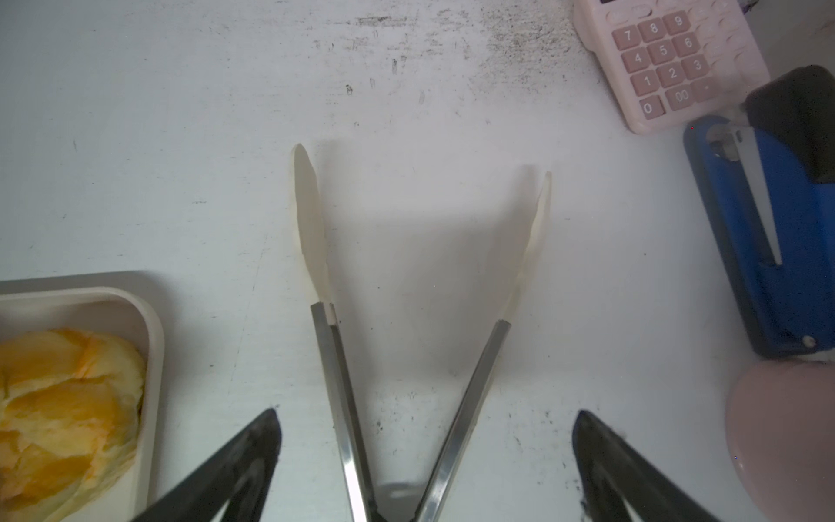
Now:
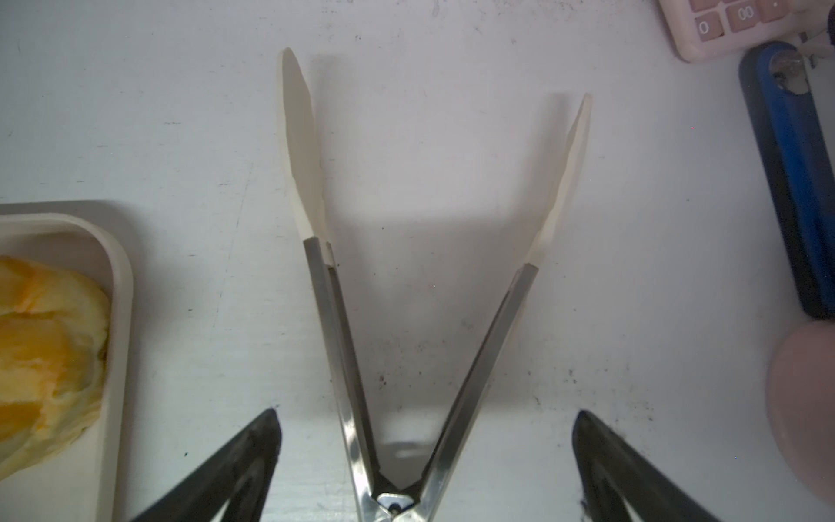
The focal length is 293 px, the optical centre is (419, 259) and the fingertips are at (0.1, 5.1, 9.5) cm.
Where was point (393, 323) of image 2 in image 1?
[388, 373]
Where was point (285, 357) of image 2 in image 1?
[293, 406]
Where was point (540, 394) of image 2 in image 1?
[520, 435]
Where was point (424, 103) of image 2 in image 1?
[412, 177]
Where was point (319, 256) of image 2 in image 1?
[324, 319]
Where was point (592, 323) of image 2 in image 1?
[564, 368]
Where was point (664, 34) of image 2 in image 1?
[617, 111]
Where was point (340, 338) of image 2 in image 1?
[341, 389]
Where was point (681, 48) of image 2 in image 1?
[631, 124]
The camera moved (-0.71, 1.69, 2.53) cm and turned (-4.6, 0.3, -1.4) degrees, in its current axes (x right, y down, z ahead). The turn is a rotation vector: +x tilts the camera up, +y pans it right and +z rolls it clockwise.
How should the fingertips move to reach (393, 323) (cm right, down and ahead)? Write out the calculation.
Same point in image 1: (388, 373)
Lens distortion: small, but non-square pixels can throw off triangulation
Depth by eye: about 15.0 cm
Right of the camera: about -1.3 cm
Down from the camera: about 3.1 cm
From the fingertips = (right, down, depth) - fingertips = (-1.3, 3.1, 15.0) - (0.1, 5.1, 9.5) = (-1.4, -2.0, 5.5) cm
If I closed now, would that point be between the fingertips? no
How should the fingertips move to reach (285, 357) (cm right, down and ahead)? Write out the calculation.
Same point in image 1: (293, 406)
Lens distortion: small, but non-square pixels can throw off triangulation
Depth by eye: about 14.4 cm
Right of the camera: about -6.6 cm
Down from the camera: about 4.5 cm
From the fingertips = (right, down, depth) - fingertips = (-6.6, 4.5, 14.4) - (0.1, 5.1, 9.5) = (-6.7, -0.6, 4.9) cm
If I closed now, would that point be between the fingertips? no
